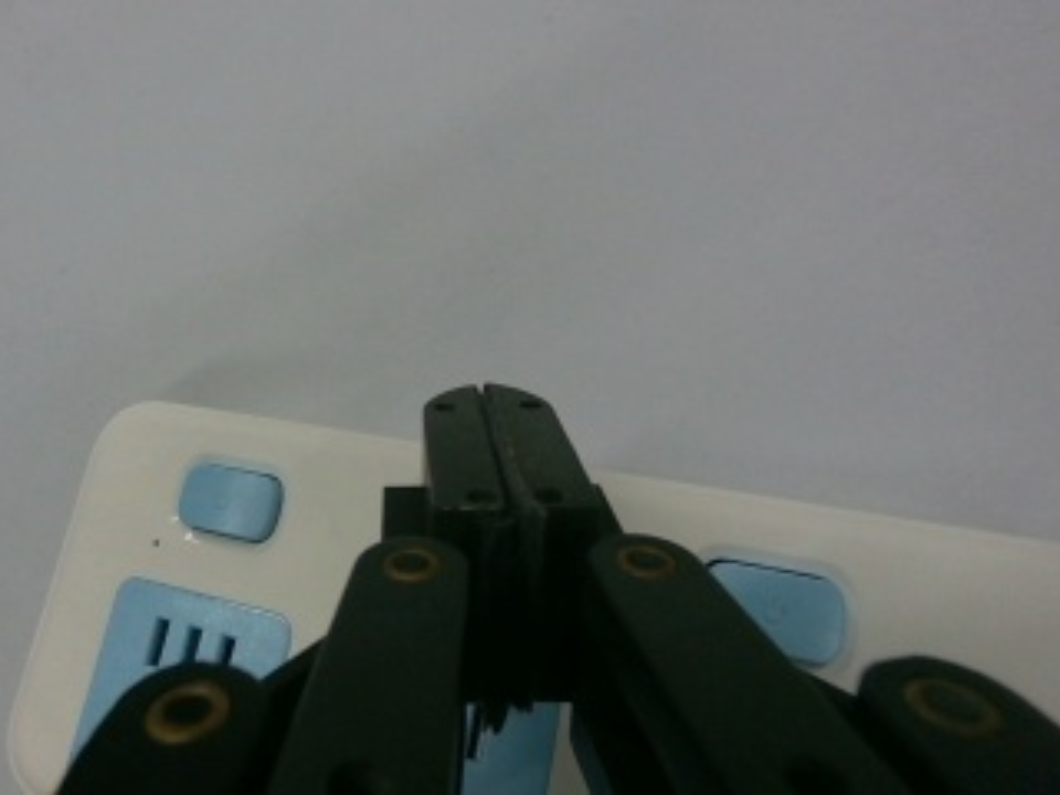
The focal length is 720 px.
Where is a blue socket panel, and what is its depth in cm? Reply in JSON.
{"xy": [193, 637], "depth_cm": 11.9}
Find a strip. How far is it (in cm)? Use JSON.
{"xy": [154, 481], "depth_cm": 12.9}
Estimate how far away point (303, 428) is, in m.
0.125
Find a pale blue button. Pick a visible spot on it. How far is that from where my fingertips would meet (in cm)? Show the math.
Where the fingertips would meet: at (485, 445), depth ≈ 11.4 cm
Pale blue button: at (230, 501), depth ≈ 12.2 cm
Forward = object depth - fingertip depth = 12.2 - 11.4 = 0.8 cm
Right of the fingertips ≈ -4.3 cm
Down from the fingertips ≈ 1.0 cm
Total distance = √(forward² + right² + down²) = √(0.8² + (-4.3)² + 1.0²) = 4.5 cm
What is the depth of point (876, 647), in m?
0.094
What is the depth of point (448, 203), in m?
0.164
